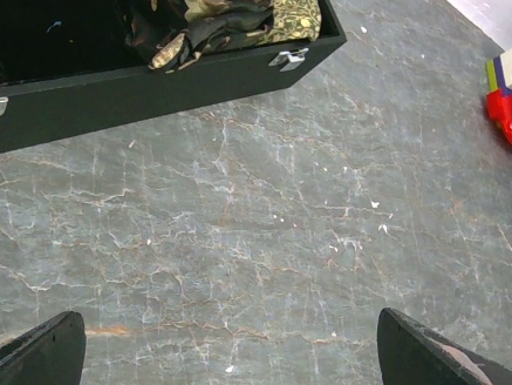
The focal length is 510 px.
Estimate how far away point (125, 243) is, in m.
0.342
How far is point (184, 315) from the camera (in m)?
0.353
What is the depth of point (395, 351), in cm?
13.0
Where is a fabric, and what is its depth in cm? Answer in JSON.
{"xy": [200, 13], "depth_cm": 28.8}
